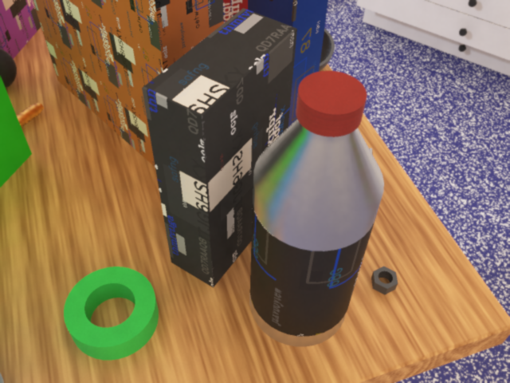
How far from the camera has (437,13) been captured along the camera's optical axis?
1.952 meters

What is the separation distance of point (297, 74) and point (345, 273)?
187 mm

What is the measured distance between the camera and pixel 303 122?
0.242m

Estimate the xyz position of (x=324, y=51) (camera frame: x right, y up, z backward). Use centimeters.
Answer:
(6.9, 13.8, -54.2)

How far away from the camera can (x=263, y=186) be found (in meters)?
0.271

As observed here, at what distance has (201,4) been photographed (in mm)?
345

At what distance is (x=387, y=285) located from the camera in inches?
14.90

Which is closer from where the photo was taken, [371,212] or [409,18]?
[371,212]

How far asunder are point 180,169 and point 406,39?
2.092 meters

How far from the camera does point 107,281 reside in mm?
363

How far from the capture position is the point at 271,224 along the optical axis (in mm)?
275

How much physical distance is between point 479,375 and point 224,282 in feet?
3.707

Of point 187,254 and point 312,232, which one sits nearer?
point 312,232

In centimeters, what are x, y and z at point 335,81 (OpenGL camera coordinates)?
(3.6, 4.9, -24.5)

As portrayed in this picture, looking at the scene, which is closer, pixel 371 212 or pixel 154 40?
pixel 371 212

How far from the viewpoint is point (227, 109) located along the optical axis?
0.283 meters

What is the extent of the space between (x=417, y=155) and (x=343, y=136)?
5.281 ft
